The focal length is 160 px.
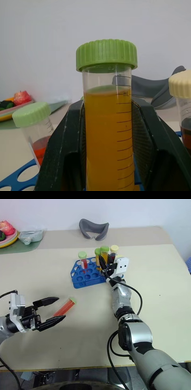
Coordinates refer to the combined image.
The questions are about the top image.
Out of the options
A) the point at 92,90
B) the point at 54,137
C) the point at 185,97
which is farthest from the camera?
the point at 185,97

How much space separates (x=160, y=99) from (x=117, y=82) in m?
0.31

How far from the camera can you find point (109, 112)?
8.2 cm

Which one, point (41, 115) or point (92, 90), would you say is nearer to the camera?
point (92, 90)

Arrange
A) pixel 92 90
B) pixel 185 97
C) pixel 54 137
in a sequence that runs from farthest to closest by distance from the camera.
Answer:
pixel 185 97, pixel 92 90, pixel 54 137

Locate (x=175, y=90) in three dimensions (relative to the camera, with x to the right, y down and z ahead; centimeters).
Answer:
(6.0, -0.4, 12.2)

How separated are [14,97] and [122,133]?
0.71m

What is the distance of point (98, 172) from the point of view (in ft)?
0.28

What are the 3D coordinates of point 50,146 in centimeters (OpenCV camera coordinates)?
(-1.7, 2.0, 6.1)

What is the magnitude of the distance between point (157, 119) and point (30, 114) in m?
0.11

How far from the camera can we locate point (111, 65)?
0.08 m

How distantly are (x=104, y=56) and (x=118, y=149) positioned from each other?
0.05 metres

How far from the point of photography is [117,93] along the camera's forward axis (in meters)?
0.08

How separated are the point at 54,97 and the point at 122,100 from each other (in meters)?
0.62

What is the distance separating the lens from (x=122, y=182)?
0.09m

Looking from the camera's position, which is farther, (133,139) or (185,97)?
(185,97)

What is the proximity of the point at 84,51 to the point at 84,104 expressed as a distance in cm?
3.0

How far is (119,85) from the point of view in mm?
82

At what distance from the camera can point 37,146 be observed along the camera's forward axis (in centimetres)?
14.6

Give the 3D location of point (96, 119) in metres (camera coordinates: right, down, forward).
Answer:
(0.000, 0.012, 0.084)

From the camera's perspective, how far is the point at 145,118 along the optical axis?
72 mm

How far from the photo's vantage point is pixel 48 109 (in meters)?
0.15

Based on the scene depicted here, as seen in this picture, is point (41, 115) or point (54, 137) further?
point (41, 115)
